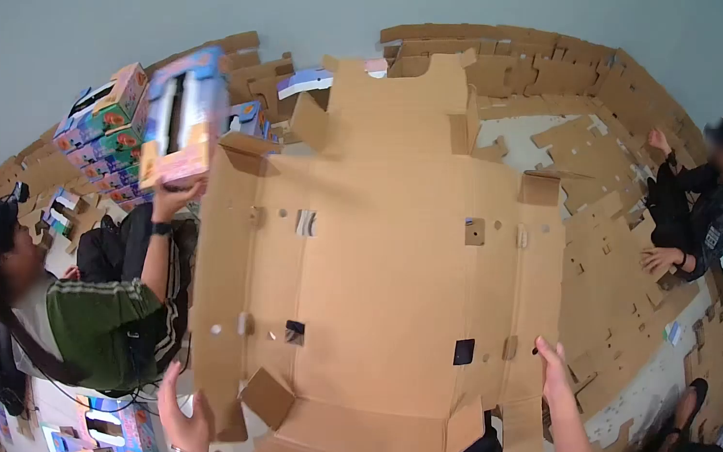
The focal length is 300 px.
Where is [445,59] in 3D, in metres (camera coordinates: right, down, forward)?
(0.157, -0.303, 0.467)

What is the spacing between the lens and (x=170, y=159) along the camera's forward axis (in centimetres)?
63.7

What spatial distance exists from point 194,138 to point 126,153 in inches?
20.07

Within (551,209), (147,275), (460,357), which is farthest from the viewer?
(147,275)

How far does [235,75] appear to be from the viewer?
3.636 feet

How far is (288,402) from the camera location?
0.394 metres

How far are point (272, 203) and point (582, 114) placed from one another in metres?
1.887

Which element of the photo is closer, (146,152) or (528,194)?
(528,194)

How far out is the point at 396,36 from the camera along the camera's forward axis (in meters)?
1.063

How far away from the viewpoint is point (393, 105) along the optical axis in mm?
470

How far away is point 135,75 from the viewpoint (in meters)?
0.708

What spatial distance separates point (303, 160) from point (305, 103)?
114 mm

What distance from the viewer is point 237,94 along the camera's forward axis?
1.159 metres

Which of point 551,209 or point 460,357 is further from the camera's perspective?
point 551,209

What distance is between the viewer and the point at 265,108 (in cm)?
121.4

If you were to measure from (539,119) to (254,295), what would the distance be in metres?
1.608

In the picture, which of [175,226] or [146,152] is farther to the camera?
[175,226]

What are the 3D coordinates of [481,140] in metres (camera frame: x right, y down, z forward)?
(0.543, -0.375, 1.214)

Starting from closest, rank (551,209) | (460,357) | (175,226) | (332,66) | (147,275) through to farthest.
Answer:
1. (460,357)
2. (551,209)
3. (332,66)
4. (147,275)
5. (175,226)

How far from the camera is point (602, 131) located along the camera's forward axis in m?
1.307

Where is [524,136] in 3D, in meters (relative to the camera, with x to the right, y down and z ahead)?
(0.786, -0.414, 1.221)

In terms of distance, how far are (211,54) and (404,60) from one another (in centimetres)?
83.8

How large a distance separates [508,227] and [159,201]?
0.797 m
